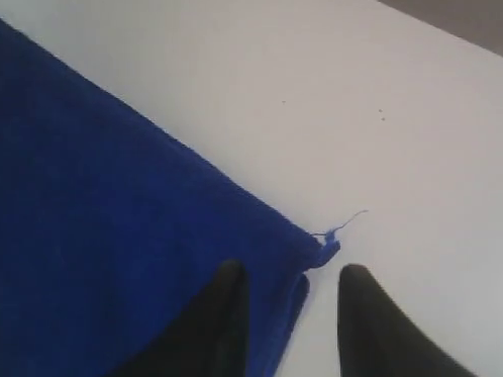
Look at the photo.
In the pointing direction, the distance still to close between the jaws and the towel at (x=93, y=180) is 15.2 centimetres.
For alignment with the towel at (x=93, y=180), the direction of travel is left.
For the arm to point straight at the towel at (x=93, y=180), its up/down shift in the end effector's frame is 3.0 centimetres down.
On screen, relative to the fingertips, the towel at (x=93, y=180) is higher.
